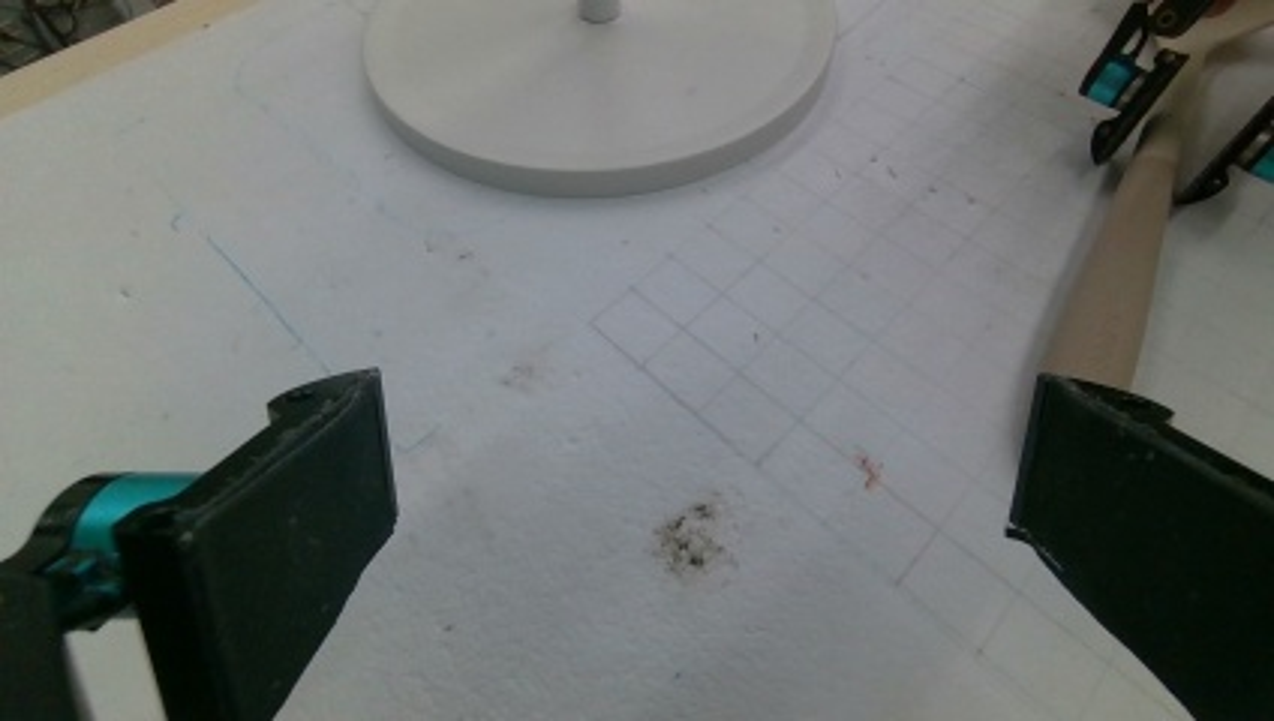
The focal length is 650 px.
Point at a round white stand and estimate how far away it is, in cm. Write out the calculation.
Location: (560, 97)
Edge pixels: (377, 97), (815, 97)
Apparent size = 815 - 377 = 438 px
Real size ~ 18.2 cm
Depth = focal length * real size / apparent size = 650 * 18.2 / 438 = 27.0 cm
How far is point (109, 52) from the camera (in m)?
0.33
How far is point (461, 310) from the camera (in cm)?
22.5
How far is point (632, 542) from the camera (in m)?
0.18
